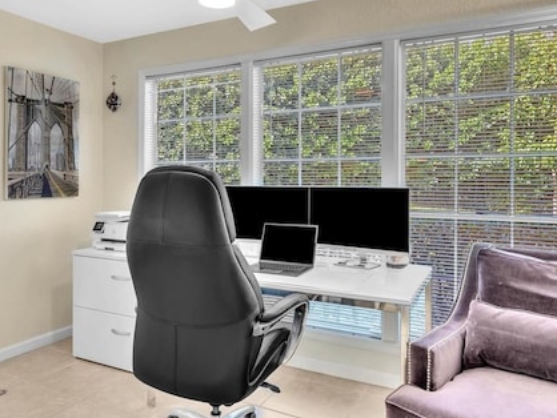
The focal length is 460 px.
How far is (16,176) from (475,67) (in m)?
3.04

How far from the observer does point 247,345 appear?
1702mm

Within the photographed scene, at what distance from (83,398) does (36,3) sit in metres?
2.50

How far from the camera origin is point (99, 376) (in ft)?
9.41

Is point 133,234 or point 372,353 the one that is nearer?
point 133,234

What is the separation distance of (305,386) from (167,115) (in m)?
2.25

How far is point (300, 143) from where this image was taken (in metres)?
3.15

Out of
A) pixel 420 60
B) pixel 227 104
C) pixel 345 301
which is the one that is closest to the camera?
pixel 345 301

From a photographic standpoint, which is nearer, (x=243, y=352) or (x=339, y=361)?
(x=243, y=352)

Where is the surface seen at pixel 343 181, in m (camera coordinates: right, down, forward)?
(0.41, -0.18, 3.03)

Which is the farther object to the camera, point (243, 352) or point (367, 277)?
point (367, 277)

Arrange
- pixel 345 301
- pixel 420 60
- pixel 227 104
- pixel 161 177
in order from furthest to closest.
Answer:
1. pixel 227 104
2. pixel 420 60
3. pixel 345 301
4. pixel 161 177

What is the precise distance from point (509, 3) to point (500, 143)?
753 millimetres

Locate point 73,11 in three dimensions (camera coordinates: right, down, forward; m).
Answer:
(-1.42, -1.37, 3.02)

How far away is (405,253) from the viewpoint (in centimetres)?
260

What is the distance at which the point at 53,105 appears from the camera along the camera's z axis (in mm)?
3318

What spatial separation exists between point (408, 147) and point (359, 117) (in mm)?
357

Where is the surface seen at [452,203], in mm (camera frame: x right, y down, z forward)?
(1004, -39, 2807)

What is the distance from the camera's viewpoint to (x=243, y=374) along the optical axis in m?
1.71

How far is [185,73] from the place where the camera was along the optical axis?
138 inches

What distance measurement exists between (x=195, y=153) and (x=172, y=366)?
2070mm

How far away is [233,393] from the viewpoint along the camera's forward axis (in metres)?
1.71

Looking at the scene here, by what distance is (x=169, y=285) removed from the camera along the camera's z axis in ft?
5.54
